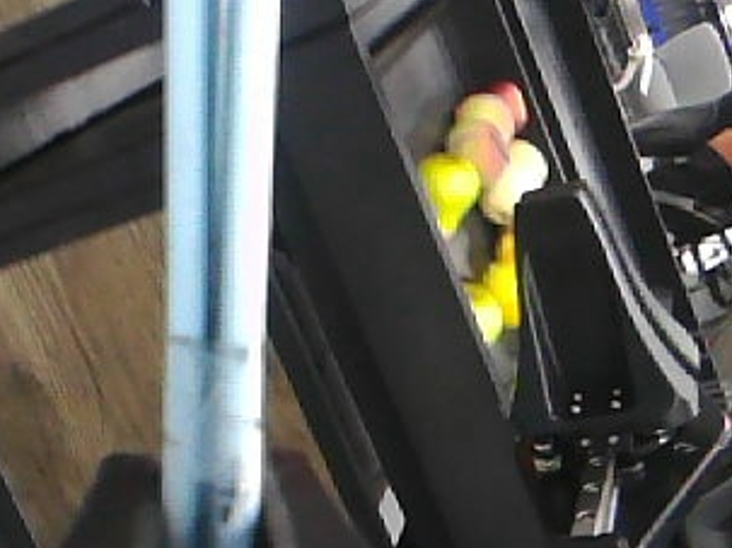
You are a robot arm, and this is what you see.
Does the surface at (85, 54) lie beyond 79 centimeters of the camera? (yes/no)
=> yes
Does the surface at (80, 438) lie beyond 300 centimeters of the camera? (yes/no)
=> no
Does the surface at (394, 317) lie beyond 40 centimeters of the camera? (yes/no)
=> yes
Does the surface at (237, 196) lie beyond 18 centimeters of the camera? (yes/no)
=> no
